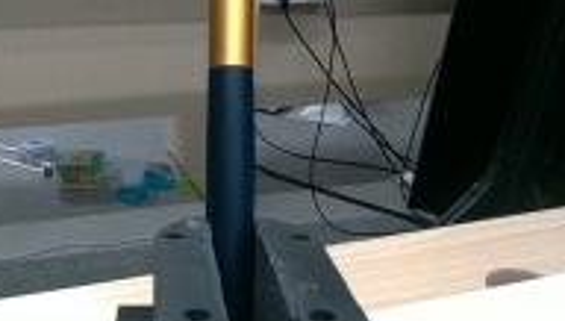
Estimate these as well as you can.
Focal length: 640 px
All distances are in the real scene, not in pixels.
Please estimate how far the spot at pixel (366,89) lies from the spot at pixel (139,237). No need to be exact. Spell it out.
Seventy-two centimetres

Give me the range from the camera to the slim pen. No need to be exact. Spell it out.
Eleven centimetres

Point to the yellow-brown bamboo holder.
Not in frame

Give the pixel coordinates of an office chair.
Office chair not found

